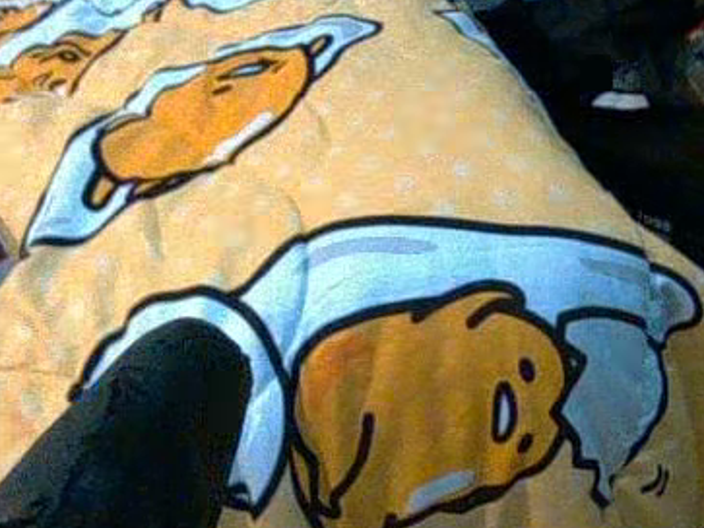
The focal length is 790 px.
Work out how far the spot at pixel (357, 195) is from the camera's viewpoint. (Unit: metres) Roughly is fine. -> 0.40 metres.
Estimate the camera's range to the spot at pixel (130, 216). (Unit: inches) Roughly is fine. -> 17 inches.
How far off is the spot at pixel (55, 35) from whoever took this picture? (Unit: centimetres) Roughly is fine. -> 72 centimetres.
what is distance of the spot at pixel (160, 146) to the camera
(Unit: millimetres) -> 485 millimetres.
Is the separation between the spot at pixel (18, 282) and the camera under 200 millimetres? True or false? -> False.
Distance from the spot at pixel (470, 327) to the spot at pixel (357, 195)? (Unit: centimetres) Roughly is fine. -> 9 centimetres.
